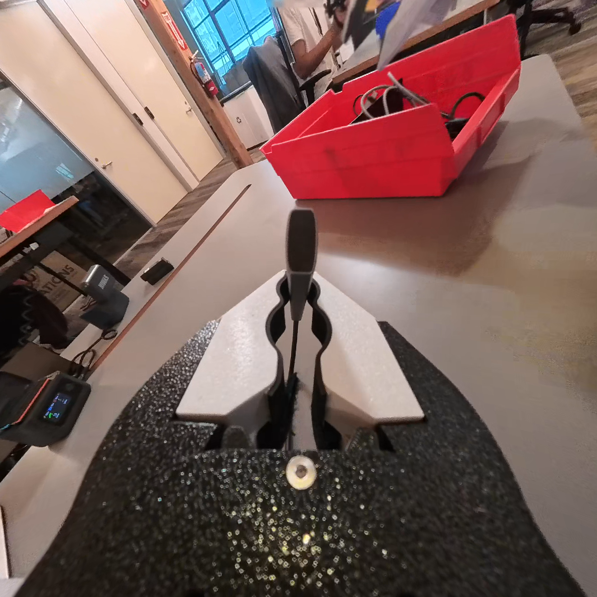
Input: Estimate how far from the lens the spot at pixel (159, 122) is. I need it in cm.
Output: approx. 386.3 centimetres
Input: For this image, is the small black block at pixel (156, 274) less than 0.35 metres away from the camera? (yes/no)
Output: no
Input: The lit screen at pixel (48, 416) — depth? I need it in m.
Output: approx. 0.302 metres
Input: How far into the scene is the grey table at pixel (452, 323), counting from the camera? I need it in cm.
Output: approx. 19.7 centimetres
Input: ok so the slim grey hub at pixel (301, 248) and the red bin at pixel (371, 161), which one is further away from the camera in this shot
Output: the red bin
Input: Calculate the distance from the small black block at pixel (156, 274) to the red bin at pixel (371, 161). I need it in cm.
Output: approx. 44.4 centimetres
